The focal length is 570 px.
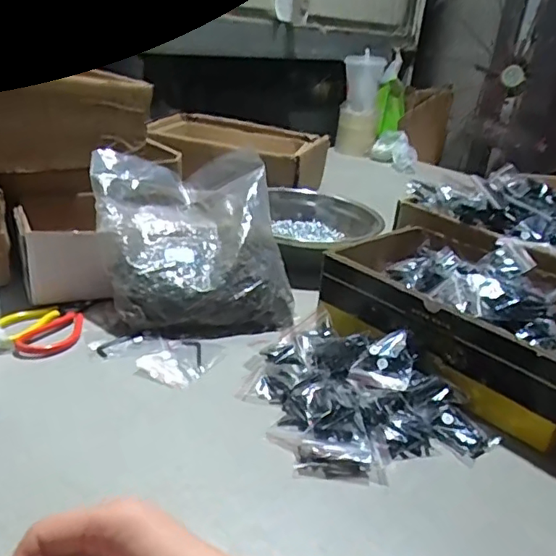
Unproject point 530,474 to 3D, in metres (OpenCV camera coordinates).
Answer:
(0.224, 0.175, 0.508)

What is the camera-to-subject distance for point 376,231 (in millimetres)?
872

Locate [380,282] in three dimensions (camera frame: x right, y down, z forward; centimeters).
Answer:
(11.4, 0.5, 63.4)

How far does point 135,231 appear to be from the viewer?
685mm

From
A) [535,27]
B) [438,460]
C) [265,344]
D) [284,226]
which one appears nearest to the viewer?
[438,460]

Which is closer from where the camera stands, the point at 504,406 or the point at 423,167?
the point at 504,406

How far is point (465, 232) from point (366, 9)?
1.21 metres

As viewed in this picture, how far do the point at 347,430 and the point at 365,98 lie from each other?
1.25 meters

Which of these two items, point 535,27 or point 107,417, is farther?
point 535,27

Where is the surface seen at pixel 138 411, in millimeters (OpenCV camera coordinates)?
(-130, 125, 534)

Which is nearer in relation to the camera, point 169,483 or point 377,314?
point 169,483

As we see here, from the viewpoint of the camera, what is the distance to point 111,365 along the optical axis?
1.948ft

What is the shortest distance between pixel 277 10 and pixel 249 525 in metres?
1.24

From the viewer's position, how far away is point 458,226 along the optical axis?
0.76 m

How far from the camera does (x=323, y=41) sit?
1492 millimetres

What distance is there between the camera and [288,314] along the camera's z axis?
27.70 inches

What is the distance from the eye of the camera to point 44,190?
79.5cm

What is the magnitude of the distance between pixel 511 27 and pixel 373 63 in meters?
1.22

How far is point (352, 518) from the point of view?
446 millimetres

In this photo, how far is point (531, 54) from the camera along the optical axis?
7.516 feet

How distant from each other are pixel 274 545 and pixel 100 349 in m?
0.30

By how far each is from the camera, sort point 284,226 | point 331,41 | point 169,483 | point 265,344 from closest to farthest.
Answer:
point 169,483
point 265,344
point 284,226
point 331,41

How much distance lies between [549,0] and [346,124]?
49.64 inches
